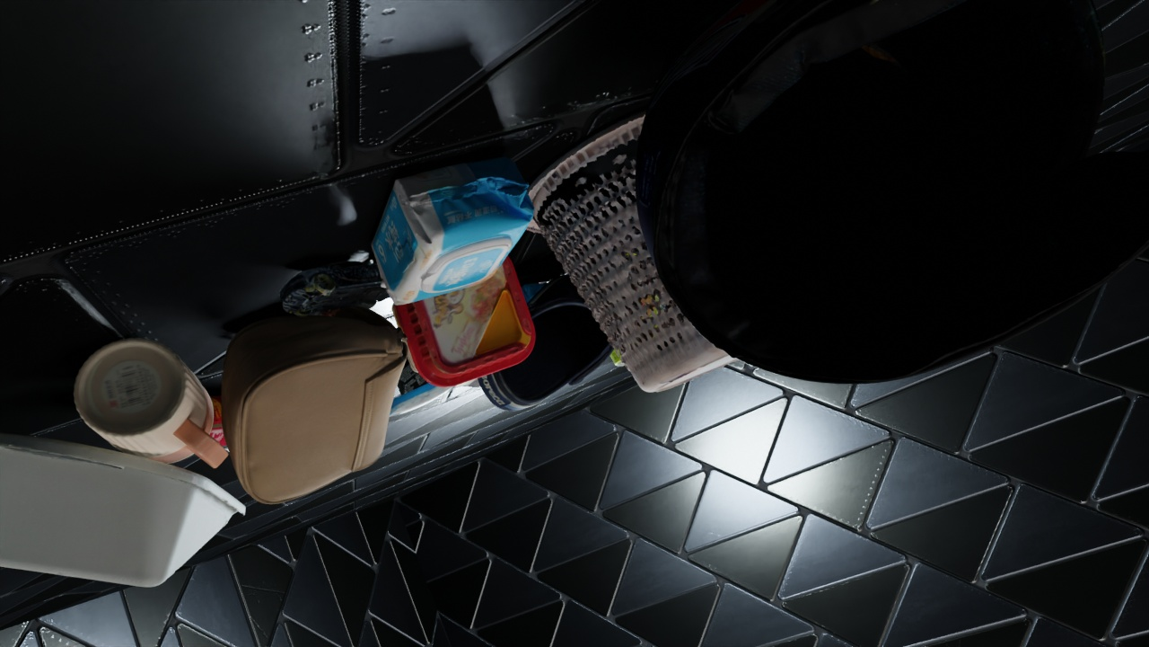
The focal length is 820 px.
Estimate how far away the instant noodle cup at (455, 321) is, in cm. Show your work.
Edges: (407, 349), (528, 306)
Physical size: about 12.1 cm
Size in the image = sqrt((528 - 407)^2 + (349 - 306)^2) = 128 px
Distance from the camera = focal length * physical size / size in the image = 820 * 12.1 / 128 = 77.5 cm
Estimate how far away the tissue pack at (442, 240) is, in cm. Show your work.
Edges: (372, 250), (533, 207)
Physical size: about 12.3 cm
Size in the image = sqrt((533 - 372)^2 + (250 - 207)^2) = 167 px
Distance from the camera = focal length * physical size / size in the image = 820 * 12.3 / 167 = 60.4 cm
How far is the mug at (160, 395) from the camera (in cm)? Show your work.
Edges: (89, 357), (223, 461)
Physical size: about 13.6 cm
Size in the image = sqrt((223 - 89)^2 + (461 - 357)^2) = 170 px
Distance from the camera = focal length * physical size / size in the image = 820 * 13.6 / 170 = 65.6 cm
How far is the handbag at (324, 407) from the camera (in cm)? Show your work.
Edges: (293, 315), (293, 500)
Physical size: about 16.2 cm
Size in the image = 500 - 315 = 185 px
Distance from the camera = focal length * physical size / size in the image = 820 * 16.2 / 185 = 71.8 cm
